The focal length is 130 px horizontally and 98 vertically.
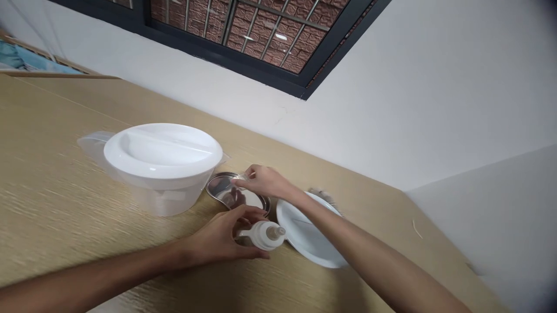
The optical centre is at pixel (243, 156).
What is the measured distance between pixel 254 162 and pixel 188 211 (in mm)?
295

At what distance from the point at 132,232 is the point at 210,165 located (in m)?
0.243

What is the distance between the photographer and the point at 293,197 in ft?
0.762

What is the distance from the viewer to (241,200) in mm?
466

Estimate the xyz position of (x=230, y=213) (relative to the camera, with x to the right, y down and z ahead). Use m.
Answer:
(-0.021, 0.123, 0.220)

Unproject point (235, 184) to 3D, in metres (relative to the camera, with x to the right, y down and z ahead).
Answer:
(-0.018, 0.083, 0.302)

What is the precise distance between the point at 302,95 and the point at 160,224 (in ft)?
2.459

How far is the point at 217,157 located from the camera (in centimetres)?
18.4

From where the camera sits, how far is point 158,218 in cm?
27.4

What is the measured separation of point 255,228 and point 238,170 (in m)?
0.249

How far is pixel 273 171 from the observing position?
11.28 inches

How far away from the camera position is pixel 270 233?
207 millimetres

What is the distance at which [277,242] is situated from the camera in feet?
0.684

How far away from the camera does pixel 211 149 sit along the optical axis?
18.3cm

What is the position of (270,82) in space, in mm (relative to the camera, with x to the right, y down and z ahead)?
(118, -434, 601)

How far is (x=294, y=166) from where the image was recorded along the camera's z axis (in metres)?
0.574
